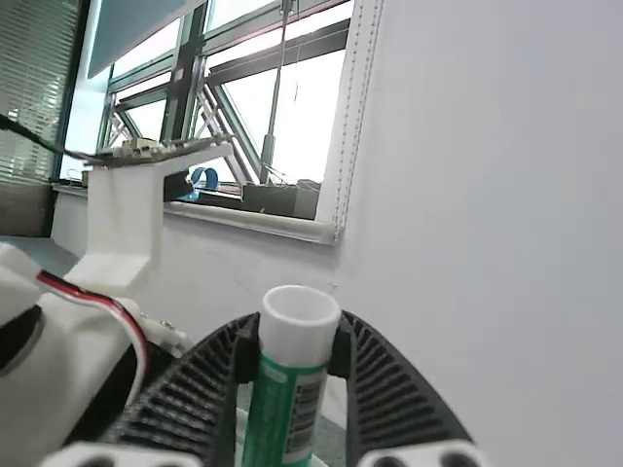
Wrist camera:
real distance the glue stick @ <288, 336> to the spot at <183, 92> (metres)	1.35
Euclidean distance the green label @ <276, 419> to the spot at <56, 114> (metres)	2.11
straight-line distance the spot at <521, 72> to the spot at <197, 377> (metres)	0.47
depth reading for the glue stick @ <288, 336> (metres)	0.11
